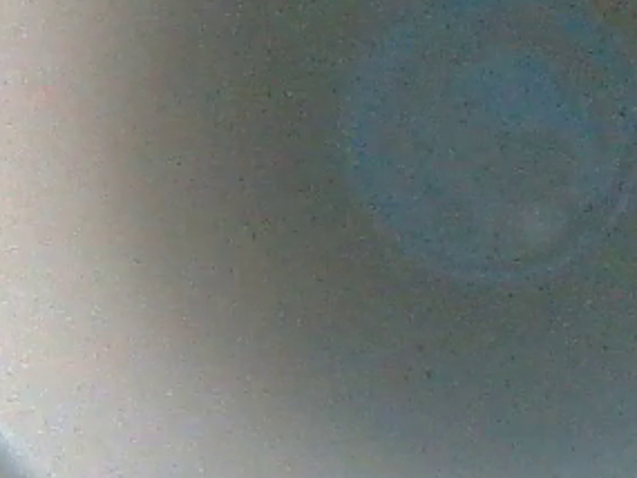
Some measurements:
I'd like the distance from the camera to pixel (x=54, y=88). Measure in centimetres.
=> Depth: 8 cm.
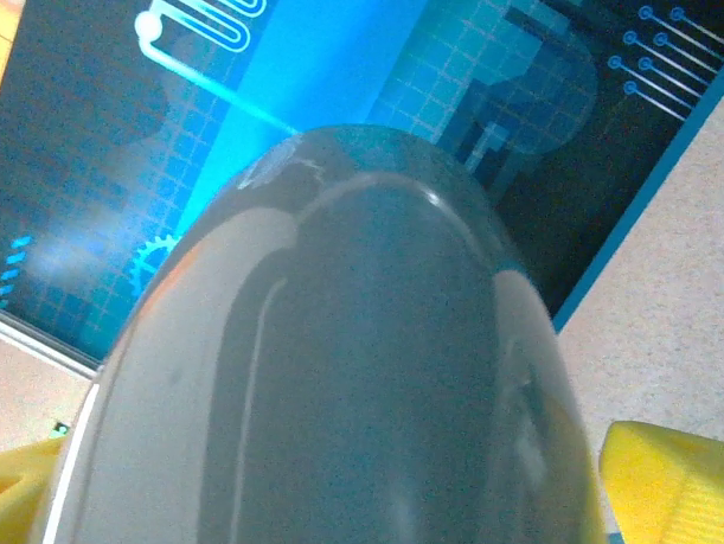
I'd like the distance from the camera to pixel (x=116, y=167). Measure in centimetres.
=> Depth: 74 cm.
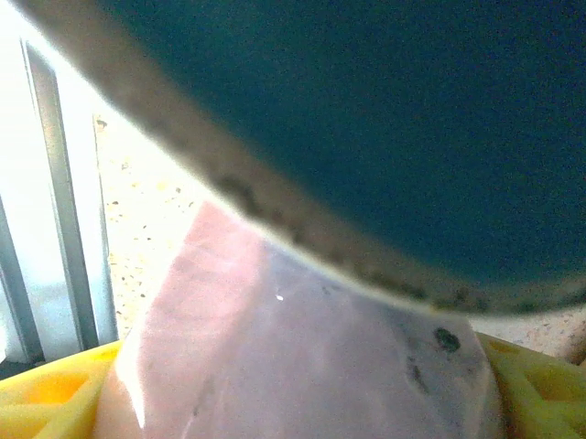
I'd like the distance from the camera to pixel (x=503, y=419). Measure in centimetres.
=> Depth: 7 cm.
